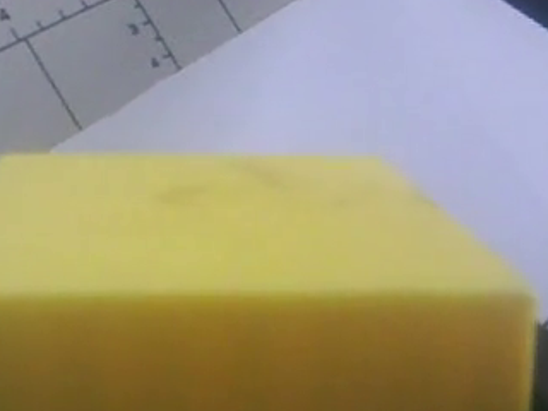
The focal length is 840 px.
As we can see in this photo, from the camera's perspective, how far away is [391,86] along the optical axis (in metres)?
0.23

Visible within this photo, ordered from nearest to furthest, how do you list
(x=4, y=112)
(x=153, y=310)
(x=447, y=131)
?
(x=153, y=310), (x=4, y=112), (x=447, y=131)

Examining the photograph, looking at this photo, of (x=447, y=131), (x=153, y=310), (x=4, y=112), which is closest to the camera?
(x=153, y=310)

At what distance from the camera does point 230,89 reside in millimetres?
211

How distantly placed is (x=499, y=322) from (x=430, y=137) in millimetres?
146

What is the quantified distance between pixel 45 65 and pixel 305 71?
6.7cm

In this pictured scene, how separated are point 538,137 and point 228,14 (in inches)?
3.66

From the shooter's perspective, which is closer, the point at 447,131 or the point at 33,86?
the point at 33,86

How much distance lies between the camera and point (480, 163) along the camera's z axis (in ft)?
0.76

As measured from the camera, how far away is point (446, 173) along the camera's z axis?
8.92 inches

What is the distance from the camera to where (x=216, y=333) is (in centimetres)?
8.1

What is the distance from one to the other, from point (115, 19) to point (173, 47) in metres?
0.02

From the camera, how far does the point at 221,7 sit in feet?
0.71

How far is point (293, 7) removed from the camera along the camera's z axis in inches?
8.72

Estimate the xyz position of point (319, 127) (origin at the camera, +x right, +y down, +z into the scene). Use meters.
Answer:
(0.012, -0.020, 0.217)

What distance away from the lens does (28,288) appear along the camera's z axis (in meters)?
0.08

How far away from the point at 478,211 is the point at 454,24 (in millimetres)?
53

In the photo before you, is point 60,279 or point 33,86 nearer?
point 60,279

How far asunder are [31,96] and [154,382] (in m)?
0.13

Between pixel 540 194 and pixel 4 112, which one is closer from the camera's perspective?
pixel 4 112

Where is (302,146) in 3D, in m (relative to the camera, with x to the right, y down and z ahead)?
(0.007, -0.015, 0.215)

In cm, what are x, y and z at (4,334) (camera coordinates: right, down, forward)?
(-2.5, 1.2, 7.9)

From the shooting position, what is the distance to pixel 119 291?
0.08 meters
